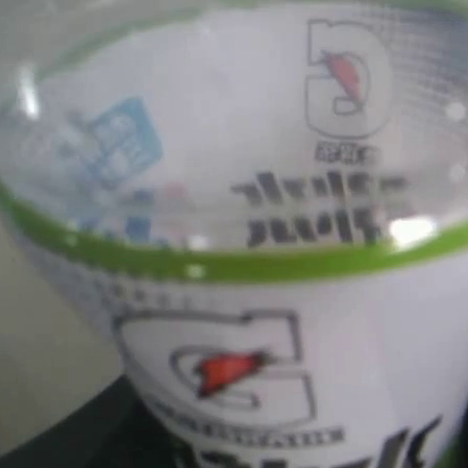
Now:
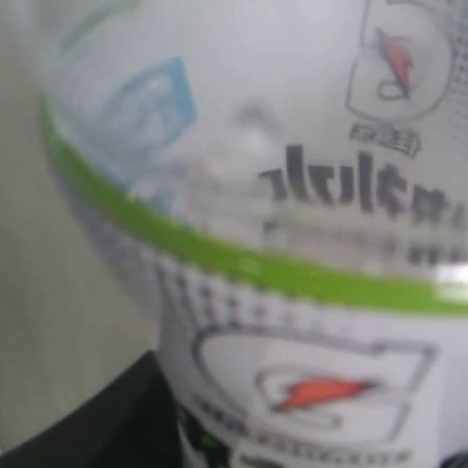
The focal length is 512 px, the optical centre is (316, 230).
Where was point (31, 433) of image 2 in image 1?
out of view
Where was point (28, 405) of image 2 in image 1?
out of view
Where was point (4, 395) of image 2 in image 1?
out of view
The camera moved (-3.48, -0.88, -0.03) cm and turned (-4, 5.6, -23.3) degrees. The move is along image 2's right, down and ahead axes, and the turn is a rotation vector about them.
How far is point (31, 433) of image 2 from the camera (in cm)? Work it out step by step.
Same point in image 1: out of view, so can't triangulate
Depth by eye ≈ 14.9 cm
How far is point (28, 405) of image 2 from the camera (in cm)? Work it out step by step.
Same point in image 1: out of view, so can't triangulate
Depth by eye ≈ 15.3 cm
